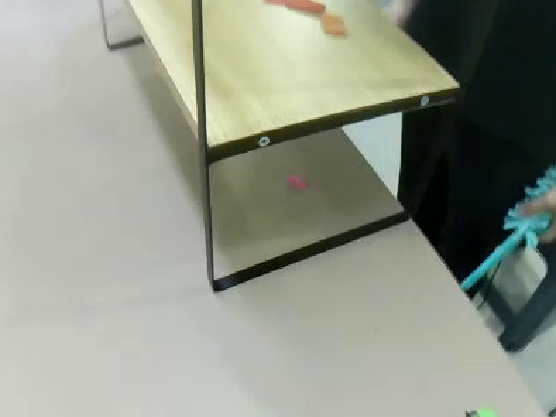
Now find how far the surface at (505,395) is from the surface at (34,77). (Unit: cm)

64.7 cm

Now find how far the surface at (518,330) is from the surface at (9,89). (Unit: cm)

125.6 cm

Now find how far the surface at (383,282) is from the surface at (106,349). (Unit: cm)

24.4 cm

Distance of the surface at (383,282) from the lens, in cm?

44.1 cm

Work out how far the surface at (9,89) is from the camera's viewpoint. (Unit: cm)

58.6 cm

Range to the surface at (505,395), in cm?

37.8 cm

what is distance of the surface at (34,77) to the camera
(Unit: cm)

60.2 cm

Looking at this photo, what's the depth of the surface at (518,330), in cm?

121.2 cm

